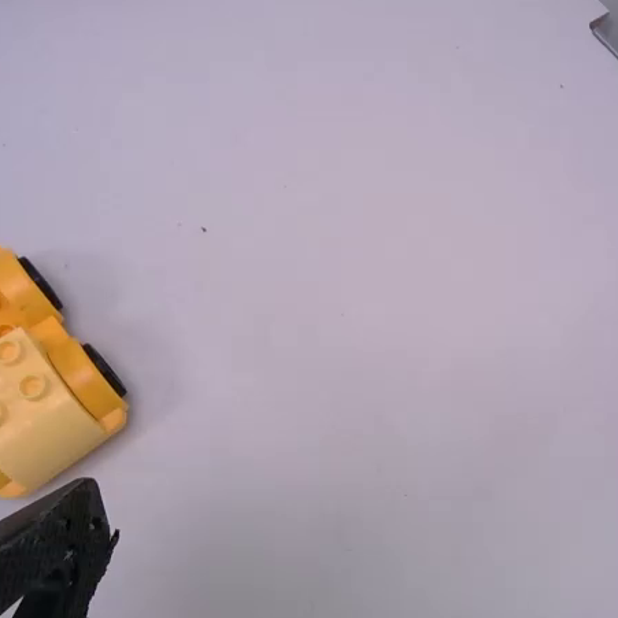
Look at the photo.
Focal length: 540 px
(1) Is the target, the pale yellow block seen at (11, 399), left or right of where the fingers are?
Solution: left
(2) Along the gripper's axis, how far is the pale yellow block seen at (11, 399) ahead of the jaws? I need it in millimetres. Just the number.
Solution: 84
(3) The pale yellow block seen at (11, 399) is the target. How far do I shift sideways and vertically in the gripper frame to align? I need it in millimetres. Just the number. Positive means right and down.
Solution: [-125, 37]
